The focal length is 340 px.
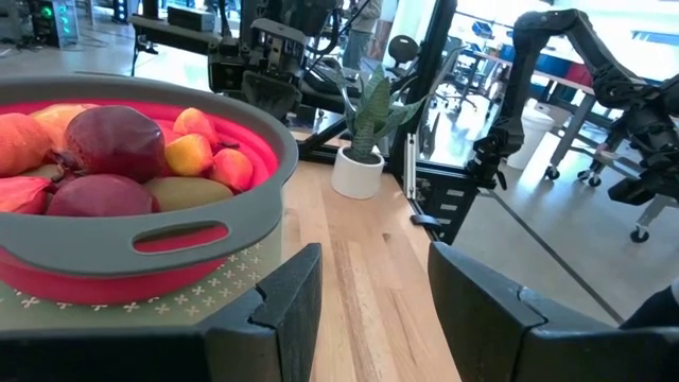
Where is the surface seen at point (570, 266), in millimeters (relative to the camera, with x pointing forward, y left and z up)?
(2360, -1583, -501)

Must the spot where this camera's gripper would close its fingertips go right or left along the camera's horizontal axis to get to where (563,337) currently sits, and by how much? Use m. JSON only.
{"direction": "right", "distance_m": 0.023}

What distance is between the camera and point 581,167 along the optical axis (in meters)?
3.911

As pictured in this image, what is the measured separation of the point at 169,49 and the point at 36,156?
48.08 inches

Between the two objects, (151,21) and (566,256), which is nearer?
(151,21)

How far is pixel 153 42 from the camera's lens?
1.132 metres

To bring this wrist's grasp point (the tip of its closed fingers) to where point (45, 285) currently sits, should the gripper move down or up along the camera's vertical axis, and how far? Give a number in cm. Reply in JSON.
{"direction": "down", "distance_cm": 2.4}

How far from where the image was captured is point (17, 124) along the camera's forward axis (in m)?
0.182

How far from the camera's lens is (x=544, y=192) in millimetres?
3520

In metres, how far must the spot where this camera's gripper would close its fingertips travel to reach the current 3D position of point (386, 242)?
0.469

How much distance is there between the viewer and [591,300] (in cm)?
207.8

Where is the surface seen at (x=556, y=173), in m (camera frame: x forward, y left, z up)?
(3.751, -2.360, 0.234)

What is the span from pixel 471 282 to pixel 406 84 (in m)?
0.675

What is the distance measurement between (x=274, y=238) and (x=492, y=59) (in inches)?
193.34

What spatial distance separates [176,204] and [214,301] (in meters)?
0.062

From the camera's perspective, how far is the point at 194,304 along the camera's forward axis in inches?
7.89

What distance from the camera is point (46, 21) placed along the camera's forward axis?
151.35 inches

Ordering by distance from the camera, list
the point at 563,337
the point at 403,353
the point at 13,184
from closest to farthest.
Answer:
the point at 563,337 → the point at 13,184 → the point at 403,353

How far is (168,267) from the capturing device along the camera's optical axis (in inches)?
4.60

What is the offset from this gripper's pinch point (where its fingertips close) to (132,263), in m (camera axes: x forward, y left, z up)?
(0.003, 0.079, -0.004)

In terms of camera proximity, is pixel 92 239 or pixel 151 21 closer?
pixel 92 239

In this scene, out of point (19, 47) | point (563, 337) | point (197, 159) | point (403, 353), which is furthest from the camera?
point (19, 47)

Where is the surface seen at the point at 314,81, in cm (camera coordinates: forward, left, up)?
(109.0, 8.7, 36.1)

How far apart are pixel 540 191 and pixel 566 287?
5.365ft

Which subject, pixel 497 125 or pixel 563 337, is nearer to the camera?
pixel 563 337

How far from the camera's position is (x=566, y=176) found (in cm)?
401.0

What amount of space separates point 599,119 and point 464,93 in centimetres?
162.4
